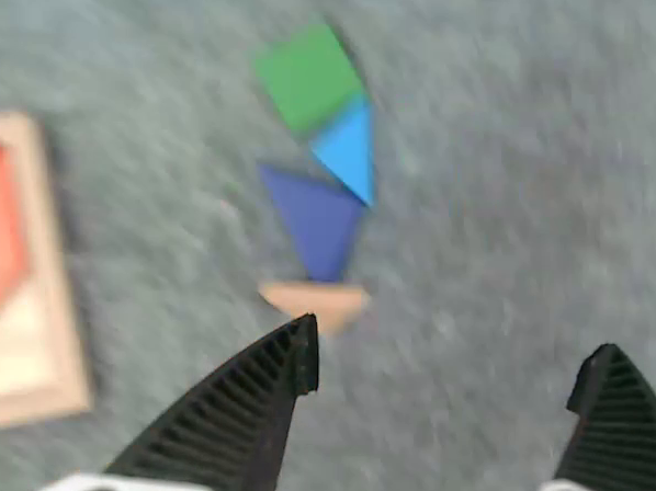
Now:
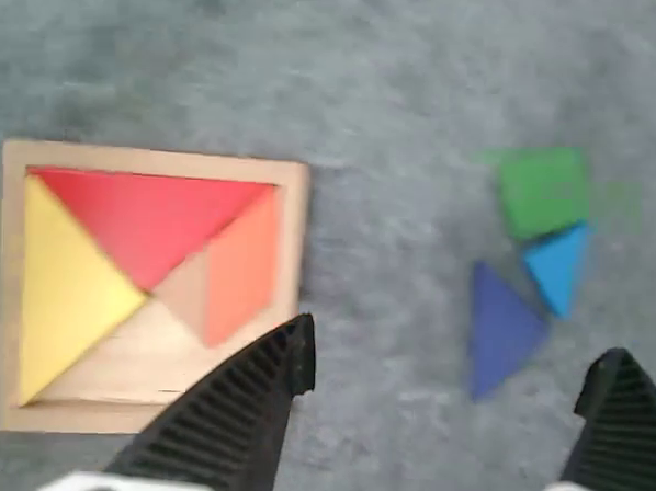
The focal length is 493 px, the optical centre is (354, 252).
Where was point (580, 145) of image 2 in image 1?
[330, 24]
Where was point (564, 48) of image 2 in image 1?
out of view
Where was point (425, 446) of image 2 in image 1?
hidden
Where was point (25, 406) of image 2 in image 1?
out of view
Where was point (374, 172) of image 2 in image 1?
[119, 100]
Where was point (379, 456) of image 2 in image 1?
hidden
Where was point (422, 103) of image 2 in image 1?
[149, 17]
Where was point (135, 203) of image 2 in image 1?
out of view
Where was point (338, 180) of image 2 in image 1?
[81, 117]
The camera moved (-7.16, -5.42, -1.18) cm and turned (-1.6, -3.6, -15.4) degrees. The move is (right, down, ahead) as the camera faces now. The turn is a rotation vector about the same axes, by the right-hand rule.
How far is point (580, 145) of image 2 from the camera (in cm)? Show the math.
Match in image 1: (330, 24)
Lens distortion: small
With the camera's turn undone = (330, 24) rotated by (1.6, 3.6, 15.4) degrees = (425, 13)
Parallax in x = 425 − 580 = -155 px
Pixels from centre = 425 − 354 = 71 px
Depth = (focal length × move right − pixels from centre × move ahead) ÷ parallax = (493 × (-7.16) − 71 × (-1.18)) ÷ (-155) = (-3529.88 − (-83.78)) ÷ (-155) = -3446.1 ÷ (-155) = 22.2 cm
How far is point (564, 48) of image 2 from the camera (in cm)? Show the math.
Match in image 1: out of view, so can't triangulate
Estimated depth ≈ 21.8 cm
